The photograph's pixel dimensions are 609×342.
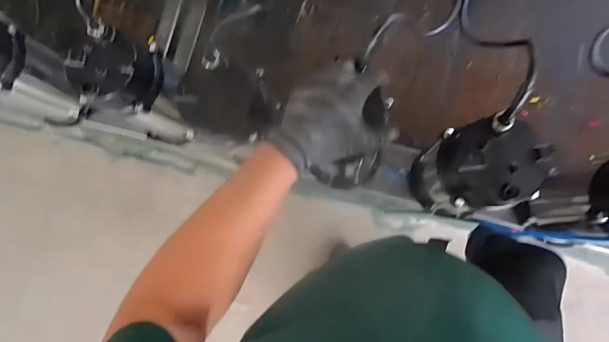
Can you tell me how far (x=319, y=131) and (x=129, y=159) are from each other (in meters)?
1.38

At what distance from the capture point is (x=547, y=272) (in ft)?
2.36

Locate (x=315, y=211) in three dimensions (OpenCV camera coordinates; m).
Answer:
(0.044, 0.159, 1.423)

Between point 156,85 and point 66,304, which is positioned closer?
point 156,85

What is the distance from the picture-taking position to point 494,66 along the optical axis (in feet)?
2.27

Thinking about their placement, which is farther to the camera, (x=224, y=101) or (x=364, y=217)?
(x=364, y=217)

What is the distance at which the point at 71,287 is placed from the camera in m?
1.98

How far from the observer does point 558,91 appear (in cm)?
67.5

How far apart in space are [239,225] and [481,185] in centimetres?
31.4

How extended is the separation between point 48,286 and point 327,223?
1616mm

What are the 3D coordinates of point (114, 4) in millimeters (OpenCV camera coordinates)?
(-421, -368, 799)

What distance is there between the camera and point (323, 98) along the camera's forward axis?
409mm

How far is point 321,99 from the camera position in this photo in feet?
1.35

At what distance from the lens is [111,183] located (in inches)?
62.62

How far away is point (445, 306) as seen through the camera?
0.34 metres

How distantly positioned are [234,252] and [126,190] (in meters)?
1.38

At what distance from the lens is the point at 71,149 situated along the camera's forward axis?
1.58 metres

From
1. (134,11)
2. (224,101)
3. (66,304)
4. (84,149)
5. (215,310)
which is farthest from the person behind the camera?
(66,304)

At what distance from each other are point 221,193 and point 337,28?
49.9cm

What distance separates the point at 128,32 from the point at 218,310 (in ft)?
2.06

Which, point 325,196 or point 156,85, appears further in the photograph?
point 325,196

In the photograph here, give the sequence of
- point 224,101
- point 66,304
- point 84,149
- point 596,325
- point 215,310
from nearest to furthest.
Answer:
point 215,310 < point 224,101 < point 596,325 < point 84,149 < point 66,304

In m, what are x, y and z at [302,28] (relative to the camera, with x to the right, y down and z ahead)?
(-0.004, -0.297, 0.751)
